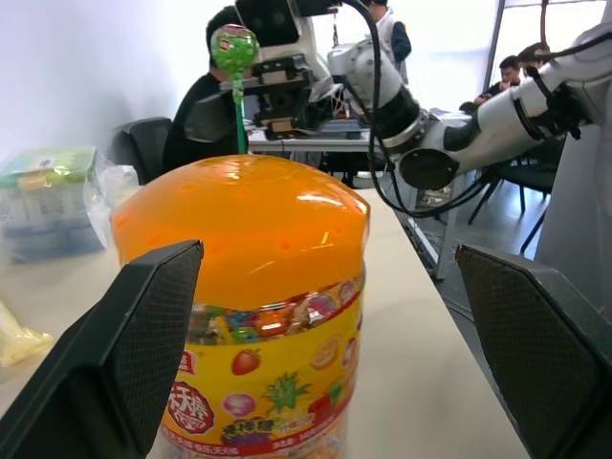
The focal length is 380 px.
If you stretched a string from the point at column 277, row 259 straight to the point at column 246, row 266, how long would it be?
1.3cm

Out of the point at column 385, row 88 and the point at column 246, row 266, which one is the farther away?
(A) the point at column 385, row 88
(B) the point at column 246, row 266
(A) the point at column 385, row 88

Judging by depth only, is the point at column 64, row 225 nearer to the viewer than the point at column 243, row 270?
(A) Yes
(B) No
(B) No

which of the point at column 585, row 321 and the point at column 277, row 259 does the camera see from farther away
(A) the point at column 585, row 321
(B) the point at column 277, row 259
(B) the point at column 277, row 259

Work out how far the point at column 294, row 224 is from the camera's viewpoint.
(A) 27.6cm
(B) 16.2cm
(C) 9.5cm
(B) 16.2cm

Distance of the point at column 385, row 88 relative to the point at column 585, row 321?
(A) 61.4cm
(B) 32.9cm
(B) 32.9cm

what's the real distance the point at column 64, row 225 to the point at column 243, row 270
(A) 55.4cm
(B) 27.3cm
(A) 55.4cm

